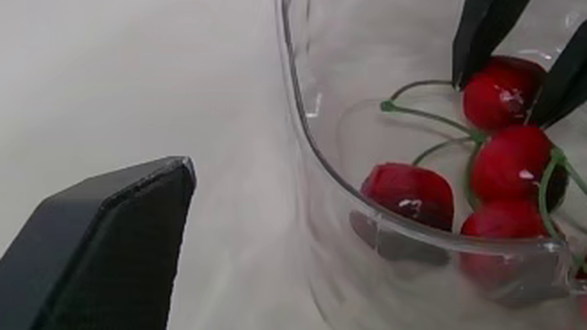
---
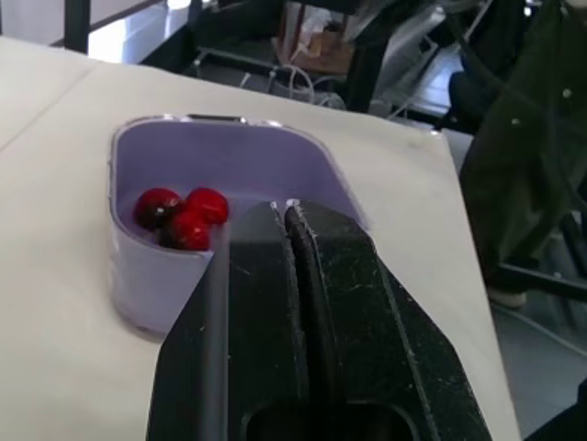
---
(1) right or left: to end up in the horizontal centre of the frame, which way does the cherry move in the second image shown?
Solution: right
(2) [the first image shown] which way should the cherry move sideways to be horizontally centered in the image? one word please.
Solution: left
